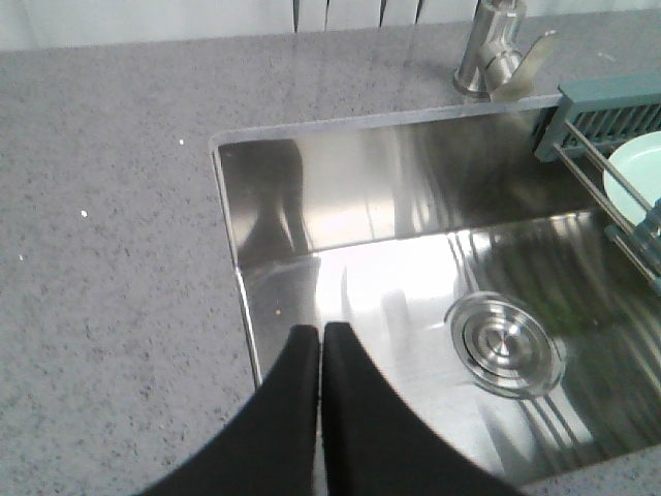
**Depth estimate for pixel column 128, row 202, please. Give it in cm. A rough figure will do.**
Roughly 41 centimeters.

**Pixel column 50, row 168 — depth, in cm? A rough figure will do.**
Roughly 42 centimeters.

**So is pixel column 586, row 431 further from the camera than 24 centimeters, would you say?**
Yes.

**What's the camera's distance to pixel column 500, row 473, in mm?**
Roughly 487 millimeters.

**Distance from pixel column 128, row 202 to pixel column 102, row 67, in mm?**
Roughly 196 millimeters.

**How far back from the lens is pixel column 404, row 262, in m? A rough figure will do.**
Roughly 0.63 meters.

